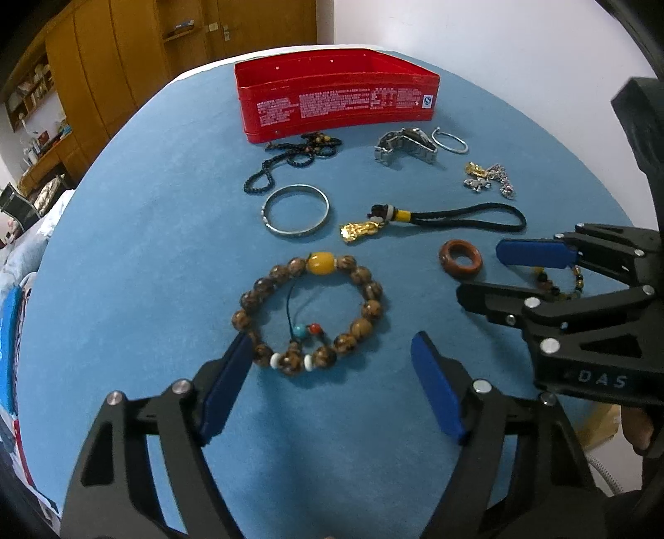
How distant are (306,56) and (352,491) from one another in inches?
21.46

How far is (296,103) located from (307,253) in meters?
0.174

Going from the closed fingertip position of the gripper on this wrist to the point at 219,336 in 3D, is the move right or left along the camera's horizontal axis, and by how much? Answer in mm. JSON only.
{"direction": "left", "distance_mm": 62}

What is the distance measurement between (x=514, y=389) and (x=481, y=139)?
0.303 meters

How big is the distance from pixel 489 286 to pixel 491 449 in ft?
0.280

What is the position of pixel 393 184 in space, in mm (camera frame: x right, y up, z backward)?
(50, 73, -194)

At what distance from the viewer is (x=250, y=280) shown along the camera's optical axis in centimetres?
14.6

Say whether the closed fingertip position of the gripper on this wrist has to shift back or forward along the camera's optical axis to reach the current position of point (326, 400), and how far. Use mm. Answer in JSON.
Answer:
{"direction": "back", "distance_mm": 20}

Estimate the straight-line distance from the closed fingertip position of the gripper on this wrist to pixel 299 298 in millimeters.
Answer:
29

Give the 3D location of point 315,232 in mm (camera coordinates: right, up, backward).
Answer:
(-12, 27, -166)

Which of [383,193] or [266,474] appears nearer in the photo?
[266,474]

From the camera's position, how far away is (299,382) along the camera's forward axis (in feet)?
0.378

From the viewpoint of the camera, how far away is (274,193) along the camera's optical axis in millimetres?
182

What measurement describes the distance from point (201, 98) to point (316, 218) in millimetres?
470

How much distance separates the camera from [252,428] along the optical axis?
10.2cm

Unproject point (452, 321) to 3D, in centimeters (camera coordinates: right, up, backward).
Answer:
(6.7, -2.7, -13.0)

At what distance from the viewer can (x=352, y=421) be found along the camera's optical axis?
104mm

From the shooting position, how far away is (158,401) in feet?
0.183

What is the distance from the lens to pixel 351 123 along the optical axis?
0.255 m

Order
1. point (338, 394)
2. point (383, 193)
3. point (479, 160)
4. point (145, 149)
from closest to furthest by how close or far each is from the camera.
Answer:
1. point (338, 394)
2. point (383, 193)
3. point (479, 160)
4. point (145, 149)

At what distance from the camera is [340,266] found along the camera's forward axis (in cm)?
14.3

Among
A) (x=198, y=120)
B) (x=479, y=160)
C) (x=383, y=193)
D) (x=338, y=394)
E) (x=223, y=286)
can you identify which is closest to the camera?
(x=338, y=394)

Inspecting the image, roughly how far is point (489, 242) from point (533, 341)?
0.113 meters

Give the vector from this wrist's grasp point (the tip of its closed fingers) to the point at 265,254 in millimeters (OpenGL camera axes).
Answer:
(-42, 47, -26)

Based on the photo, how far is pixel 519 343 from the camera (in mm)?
119

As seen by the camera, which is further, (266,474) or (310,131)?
(310,131)

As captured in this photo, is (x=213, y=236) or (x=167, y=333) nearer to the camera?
(x=167, y=333)
